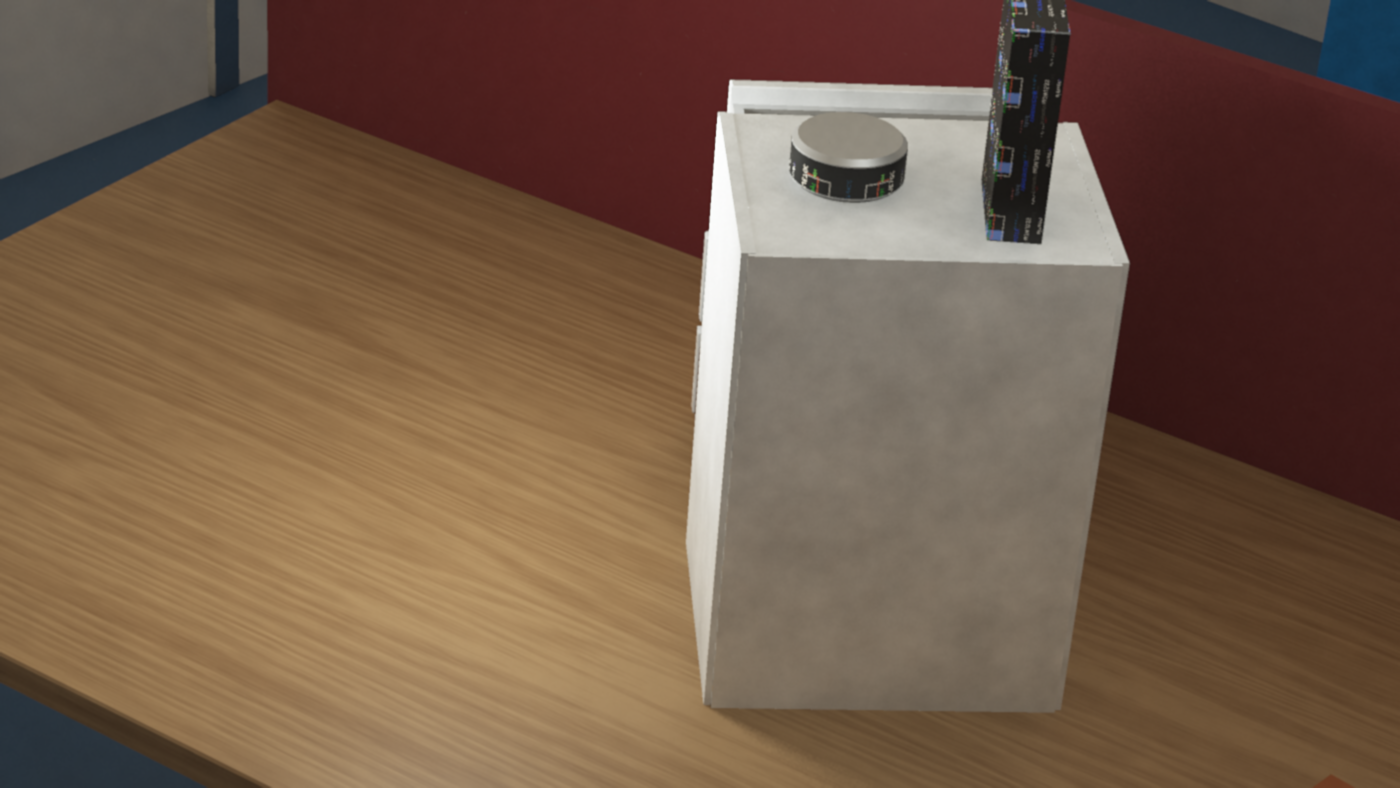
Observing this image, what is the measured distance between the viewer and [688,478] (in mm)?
2698

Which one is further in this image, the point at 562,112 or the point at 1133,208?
the point at 562,112

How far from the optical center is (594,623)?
2508 millimetres

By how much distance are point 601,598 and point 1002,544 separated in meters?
0.354

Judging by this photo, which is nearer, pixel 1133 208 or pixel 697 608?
pixel 697 608

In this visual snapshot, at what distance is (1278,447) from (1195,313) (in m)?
0.137

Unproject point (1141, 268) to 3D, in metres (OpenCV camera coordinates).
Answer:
(0.382, -0.109, 2.756)

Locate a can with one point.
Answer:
[848, 157]

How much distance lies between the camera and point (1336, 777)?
2.325 meters

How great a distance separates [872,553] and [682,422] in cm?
45.0

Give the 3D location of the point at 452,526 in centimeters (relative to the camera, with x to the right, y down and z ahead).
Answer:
(-20.3, 10.9, 261.2)

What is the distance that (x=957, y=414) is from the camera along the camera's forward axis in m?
2.300

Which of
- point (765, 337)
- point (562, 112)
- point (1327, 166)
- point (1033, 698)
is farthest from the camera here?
point (562, 112)

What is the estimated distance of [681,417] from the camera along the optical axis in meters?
2.782

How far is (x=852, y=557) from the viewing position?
92.88 inches

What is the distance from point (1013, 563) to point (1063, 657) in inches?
3.97

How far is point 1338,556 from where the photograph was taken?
2661mm

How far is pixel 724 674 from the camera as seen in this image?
94.77 inches
